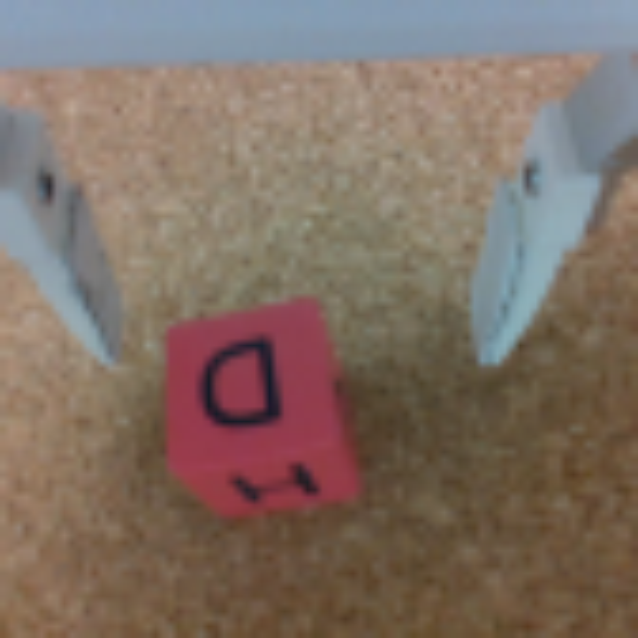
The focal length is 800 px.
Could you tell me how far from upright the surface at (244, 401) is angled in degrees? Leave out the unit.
87
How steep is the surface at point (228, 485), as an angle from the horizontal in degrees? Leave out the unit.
90
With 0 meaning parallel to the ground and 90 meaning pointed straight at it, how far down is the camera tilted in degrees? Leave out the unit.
60
